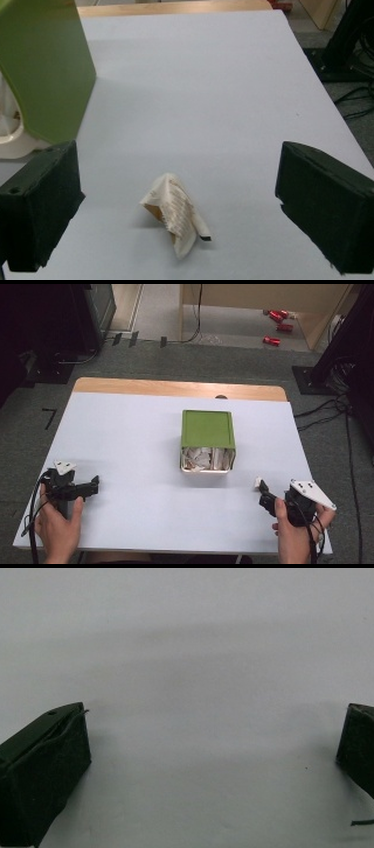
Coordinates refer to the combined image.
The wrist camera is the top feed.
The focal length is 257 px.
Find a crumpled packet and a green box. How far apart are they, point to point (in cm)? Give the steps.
Crumpled packet: pixel (175, 213), depth ~ 17.2 cm
Green box: pixel (40, 63), depth ~ 18.7 cm
Offset in the image plane ~ 14.5 cm
Depth offset = 18.7 - 17.2 = 1.5 cm
Distance = sqrt(offset in the image plane**2 + depth offset**2) = sqrt(14.5**2 + 1.5**2) = 14.6 cm
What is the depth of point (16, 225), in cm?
6.4
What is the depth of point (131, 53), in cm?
34.0
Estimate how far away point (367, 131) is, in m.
1.10
